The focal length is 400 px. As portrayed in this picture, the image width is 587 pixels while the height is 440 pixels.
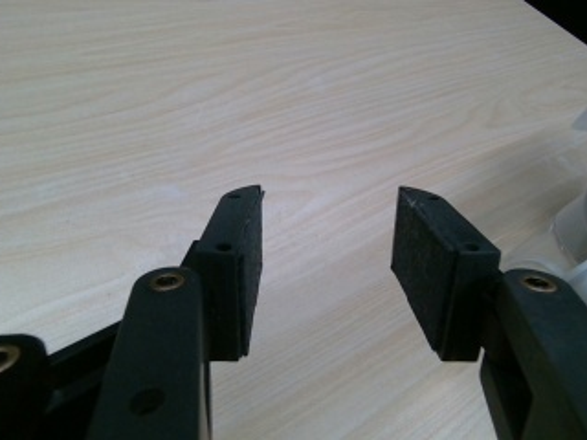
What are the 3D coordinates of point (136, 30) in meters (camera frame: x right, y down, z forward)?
(-0.132, -0.160, 0.337)

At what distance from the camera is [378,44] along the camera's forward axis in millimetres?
405

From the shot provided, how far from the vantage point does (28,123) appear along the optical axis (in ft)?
0.847

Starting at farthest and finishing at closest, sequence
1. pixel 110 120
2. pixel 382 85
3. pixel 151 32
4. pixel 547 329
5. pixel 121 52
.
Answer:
1. pixel 382 85
2. pixel 151 32
3. pixel 121 52
4. pixel 110 120
5. pixel 547 329

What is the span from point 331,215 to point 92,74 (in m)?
0.205

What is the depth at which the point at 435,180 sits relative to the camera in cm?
30.5

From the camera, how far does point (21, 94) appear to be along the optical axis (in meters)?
0.271

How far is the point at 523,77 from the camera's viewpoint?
0.430 meters

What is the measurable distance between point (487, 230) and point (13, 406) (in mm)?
295

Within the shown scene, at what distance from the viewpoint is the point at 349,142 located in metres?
0.311

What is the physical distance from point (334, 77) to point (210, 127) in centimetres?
13.2

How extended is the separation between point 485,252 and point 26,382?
0.081 metres

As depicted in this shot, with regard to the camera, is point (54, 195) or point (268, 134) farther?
point (268, 134)

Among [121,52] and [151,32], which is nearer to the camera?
[121,52]

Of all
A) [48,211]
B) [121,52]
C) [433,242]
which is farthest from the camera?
[121,52]

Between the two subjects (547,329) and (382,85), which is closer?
(547,329)

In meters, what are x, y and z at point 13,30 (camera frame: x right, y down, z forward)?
(-0.212, -0.144, 0.305)

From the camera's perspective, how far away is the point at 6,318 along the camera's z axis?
191 mm

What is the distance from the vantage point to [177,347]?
0.196 feet

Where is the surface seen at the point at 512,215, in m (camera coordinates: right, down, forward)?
(0.168, -0.003, 0.300)

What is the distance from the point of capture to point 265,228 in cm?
24.8

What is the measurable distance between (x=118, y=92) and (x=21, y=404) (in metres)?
0.280

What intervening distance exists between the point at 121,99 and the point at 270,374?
0.216 m
